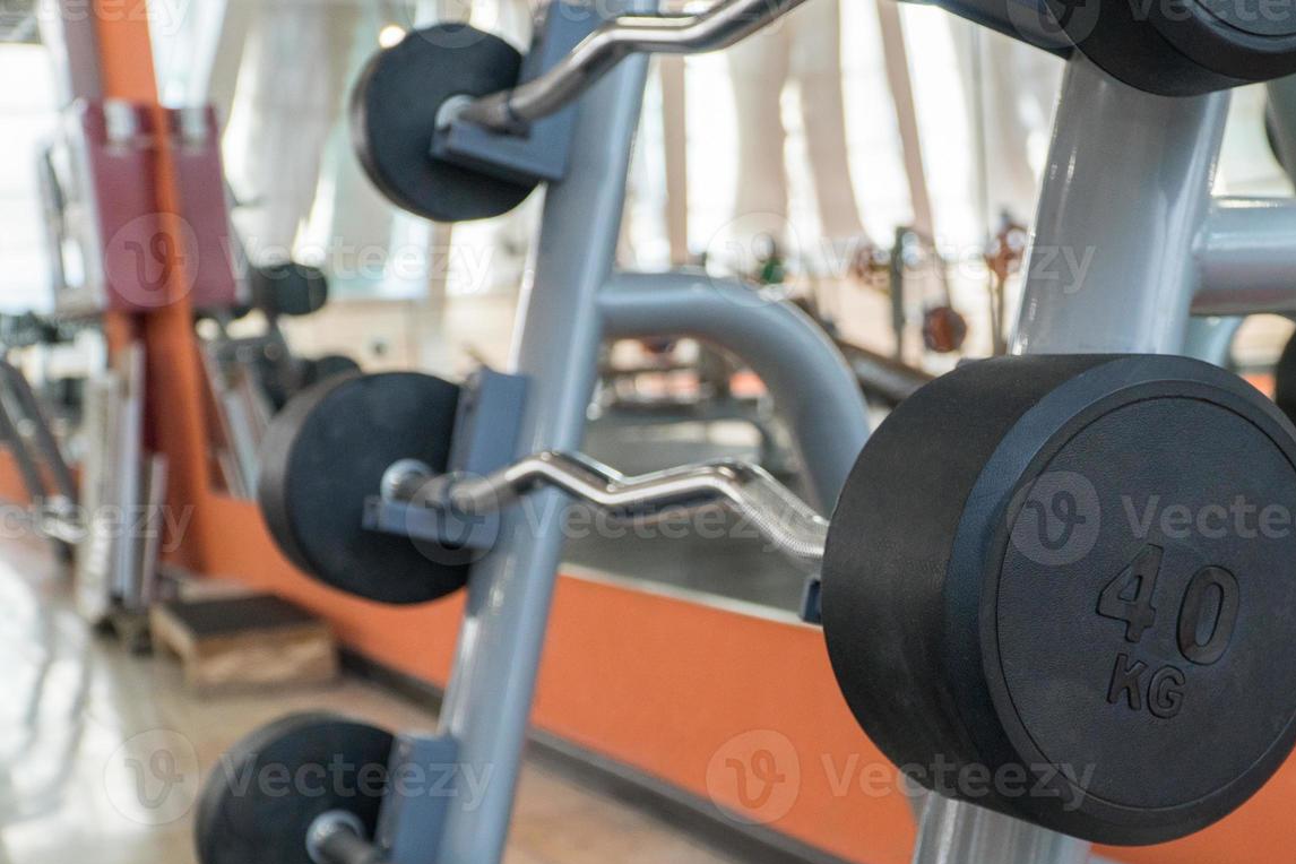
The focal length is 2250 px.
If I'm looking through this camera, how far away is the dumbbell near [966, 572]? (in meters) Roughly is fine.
approx. 1.28 meters
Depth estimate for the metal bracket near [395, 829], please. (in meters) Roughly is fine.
approx. 2.18 meters
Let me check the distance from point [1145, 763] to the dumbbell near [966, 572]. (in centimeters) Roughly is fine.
approx. 17 centimeters
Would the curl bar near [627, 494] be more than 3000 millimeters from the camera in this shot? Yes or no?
no
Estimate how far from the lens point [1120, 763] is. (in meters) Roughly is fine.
approx. 1.33 meters
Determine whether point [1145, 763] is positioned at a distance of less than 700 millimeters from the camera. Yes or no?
no
